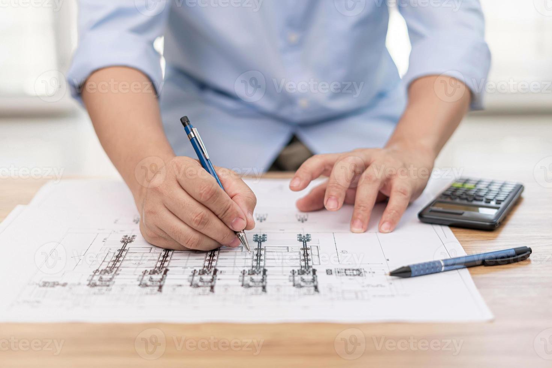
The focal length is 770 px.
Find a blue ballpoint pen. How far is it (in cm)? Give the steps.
Location: (464, 262)
Opposite edges: (389, 274), (531, 251)
Apparent span = √((531 - 389)² + (274 - 251)²) = 144 px
True span ≈ 13.4 cm
Distance = focal length × true span / apparent span = 770 × 13.4 / 144 = 71.7 cm
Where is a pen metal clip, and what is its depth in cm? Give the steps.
Location: (507, 259)
Opposite edges: (483, 264), (530, 254)
Apparent span = √((530 - 483)² + (264 - 254)²) = 48 px
True span ≈ 4.6 cm
Distance = focal length × true span / apparent span = 770 × 4.6 / 48 = 73.8 cm
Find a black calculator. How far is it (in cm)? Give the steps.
Location: (473, 204)
Opposite edges: (418, 215), (522, 191)
Apparent span = √((522 - 418)² + (215 - 191)²) = 107 px
True span ≈ 11.8 cm
Distance = focal length × true span / apparent span = 770 × 11.8 / 107 = 84.9 cm
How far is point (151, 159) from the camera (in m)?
0.816
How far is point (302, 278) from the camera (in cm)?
69.7
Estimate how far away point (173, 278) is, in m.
0.696
